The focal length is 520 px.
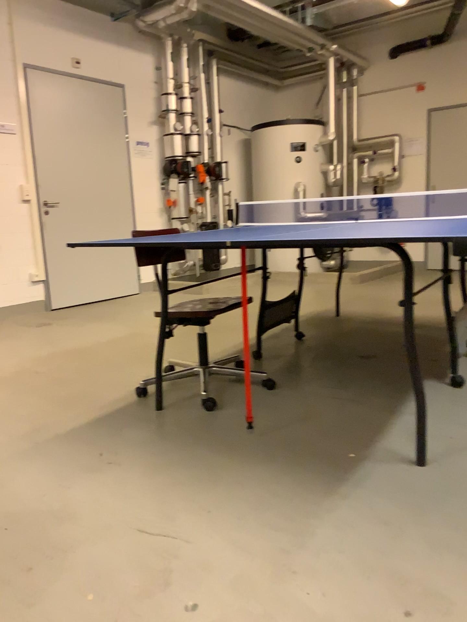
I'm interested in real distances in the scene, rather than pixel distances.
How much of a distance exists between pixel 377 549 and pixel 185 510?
538mm

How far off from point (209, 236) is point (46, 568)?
1.07 metres

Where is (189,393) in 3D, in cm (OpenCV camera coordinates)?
(-20, 43, 246)

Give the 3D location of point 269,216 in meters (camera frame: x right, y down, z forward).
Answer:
(0.24, -0.55, 3.25)

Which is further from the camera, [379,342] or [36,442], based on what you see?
[379,342]

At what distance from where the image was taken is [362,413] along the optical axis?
2.13 m

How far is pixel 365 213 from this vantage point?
9.50 feet

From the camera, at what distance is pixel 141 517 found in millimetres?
1460

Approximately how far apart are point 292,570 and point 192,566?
0.78 ft

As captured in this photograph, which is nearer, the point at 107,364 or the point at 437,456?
the point at 437,456

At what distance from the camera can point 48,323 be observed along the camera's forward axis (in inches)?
168

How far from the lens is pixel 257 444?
1.90m

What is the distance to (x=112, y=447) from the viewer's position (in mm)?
1929

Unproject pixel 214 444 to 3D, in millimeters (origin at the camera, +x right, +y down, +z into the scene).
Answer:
(-68, 522, 1915)

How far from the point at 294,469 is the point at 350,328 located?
6.82ft

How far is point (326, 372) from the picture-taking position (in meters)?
2.73

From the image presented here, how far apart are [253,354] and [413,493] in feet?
5.05

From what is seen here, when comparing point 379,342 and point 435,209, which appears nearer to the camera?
point 435,209

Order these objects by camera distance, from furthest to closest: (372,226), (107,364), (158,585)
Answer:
1. (107,364)
2. (372,226)
3. (158,585)

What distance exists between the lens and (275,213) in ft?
10.8

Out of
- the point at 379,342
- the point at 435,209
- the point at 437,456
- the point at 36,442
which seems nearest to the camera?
the point at 437,456

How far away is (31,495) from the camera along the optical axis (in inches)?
63.4

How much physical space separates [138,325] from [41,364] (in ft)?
3.36
